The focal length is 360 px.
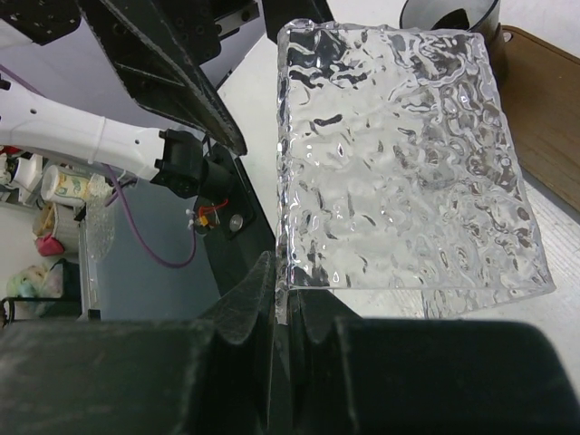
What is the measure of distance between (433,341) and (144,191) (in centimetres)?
87.6

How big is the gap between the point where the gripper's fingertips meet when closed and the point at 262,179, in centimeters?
45.3

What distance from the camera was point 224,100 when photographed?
73.0 cm

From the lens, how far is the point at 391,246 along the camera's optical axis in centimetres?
10.0

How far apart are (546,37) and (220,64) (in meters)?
0.59

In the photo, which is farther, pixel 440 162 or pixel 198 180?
pixel 198 180

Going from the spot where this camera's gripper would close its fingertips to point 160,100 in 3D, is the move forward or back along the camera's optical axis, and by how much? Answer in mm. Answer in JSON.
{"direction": "forward", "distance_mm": 33}

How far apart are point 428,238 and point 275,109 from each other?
0.56 m

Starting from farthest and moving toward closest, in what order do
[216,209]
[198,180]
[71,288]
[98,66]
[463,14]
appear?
[71,288] → [98,66] → [216,209] → [198,180] → [463,14]

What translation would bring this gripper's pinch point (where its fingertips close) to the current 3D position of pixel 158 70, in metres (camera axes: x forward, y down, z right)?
(0.017, -0.087, -0.058)

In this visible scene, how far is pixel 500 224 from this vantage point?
0.10 metres

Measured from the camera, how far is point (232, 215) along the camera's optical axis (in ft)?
1.97

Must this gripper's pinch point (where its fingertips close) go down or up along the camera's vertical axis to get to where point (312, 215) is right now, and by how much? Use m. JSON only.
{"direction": "up", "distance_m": 0.019}

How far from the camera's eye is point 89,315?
81.5 cm

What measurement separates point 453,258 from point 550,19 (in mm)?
418

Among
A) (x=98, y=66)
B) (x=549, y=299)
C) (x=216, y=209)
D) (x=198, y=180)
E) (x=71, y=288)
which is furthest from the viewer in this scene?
(x=71, y=288)

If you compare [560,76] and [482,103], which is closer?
[482,103]

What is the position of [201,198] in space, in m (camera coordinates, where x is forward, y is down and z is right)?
(0.658, -0.034, -0.159)

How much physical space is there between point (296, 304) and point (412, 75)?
0.295 feet

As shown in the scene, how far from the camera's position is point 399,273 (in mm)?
98

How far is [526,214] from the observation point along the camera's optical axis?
108mm

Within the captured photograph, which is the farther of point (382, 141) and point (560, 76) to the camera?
point (560, 76)

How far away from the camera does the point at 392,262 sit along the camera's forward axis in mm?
98

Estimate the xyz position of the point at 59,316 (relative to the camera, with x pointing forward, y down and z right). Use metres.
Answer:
(2.088, 0.595, -1.354)

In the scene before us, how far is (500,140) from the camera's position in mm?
117

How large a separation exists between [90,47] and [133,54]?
598 mm

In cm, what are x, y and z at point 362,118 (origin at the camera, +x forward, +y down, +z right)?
(11.6, -3.2, 2.4)
